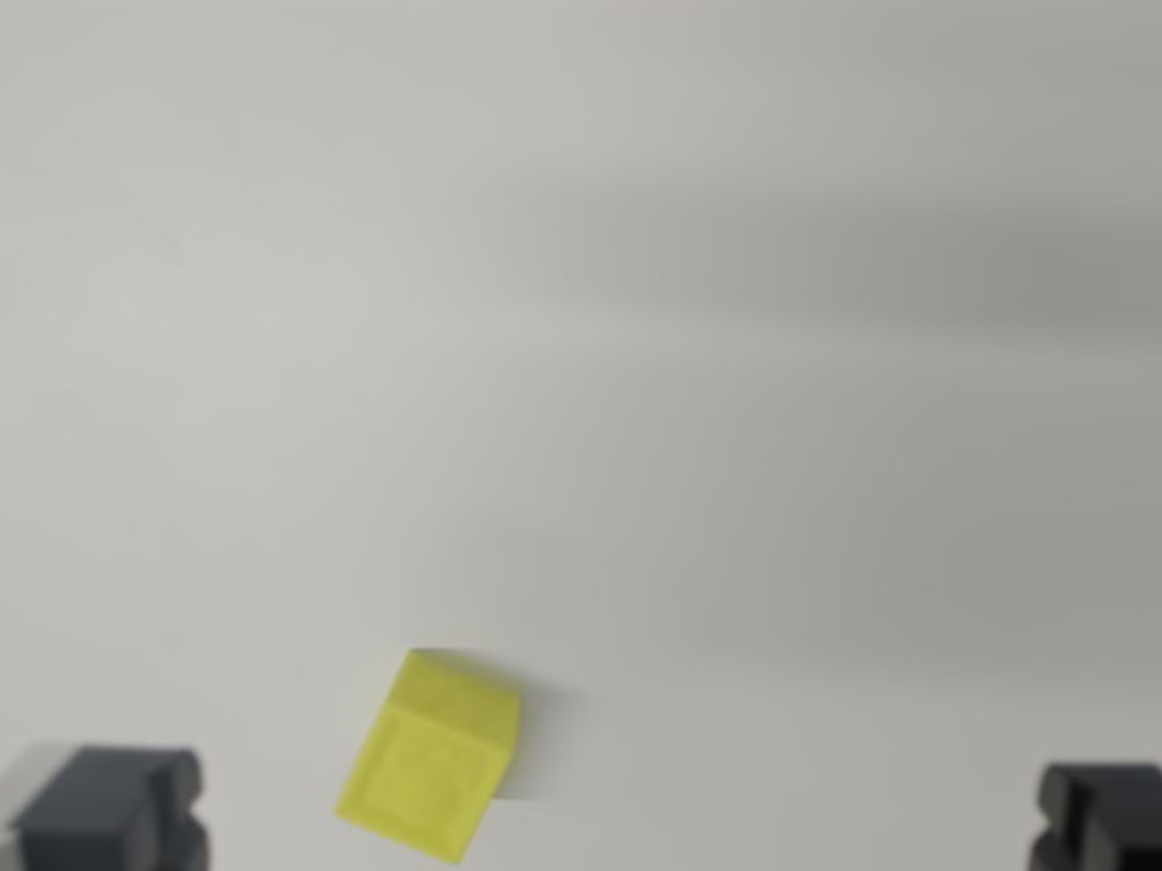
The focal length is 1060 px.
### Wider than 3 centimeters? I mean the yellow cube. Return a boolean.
true

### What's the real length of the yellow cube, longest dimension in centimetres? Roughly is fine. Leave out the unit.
8

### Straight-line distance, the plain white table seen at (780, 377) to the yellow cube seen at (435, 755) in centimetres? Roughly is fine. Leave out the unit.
21

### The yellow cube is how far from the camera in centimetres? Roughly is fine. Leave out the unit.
42

